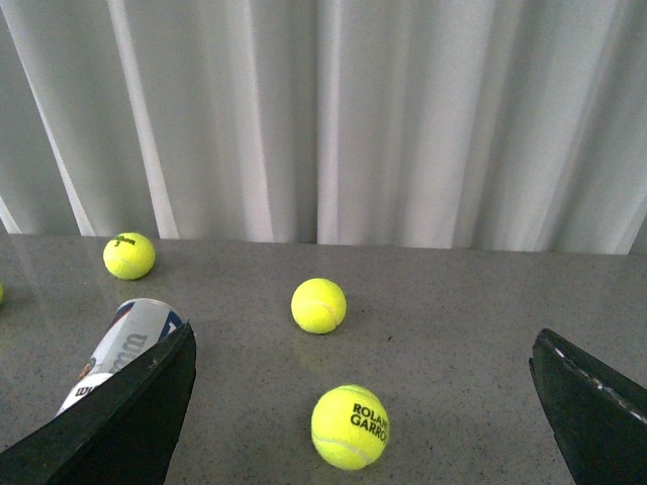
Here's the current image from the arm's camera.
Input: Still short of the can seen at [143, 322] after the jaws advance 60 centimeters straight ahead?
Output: No
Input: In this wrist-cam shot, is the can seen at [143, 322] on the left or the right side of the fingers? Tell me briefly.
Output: Going by the photo, left.
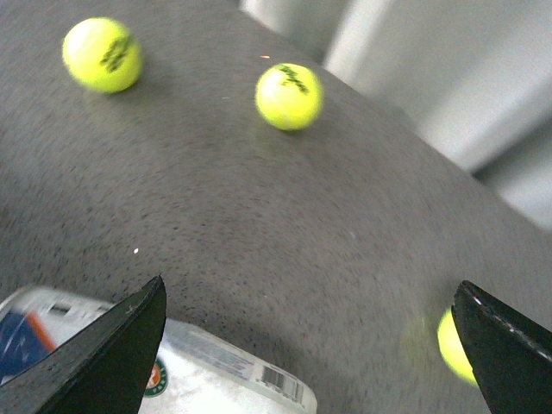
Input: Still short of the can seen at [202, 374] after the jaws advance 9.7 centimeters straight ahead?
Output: No
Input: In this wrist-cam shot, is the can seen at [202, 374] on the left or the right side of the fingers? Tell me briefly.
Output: Going by the photo, left.
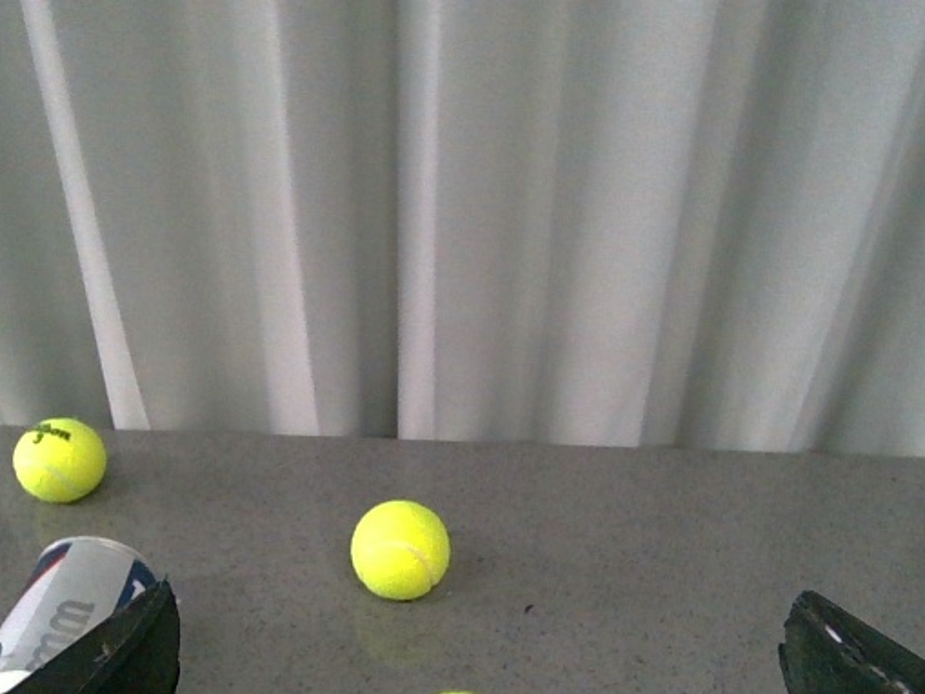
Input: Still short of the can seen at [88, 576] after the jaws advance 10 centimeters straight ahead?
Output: Yes
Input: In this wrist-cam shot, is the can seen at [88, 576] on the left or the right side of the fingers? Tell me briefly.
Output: Going by the photo, left.
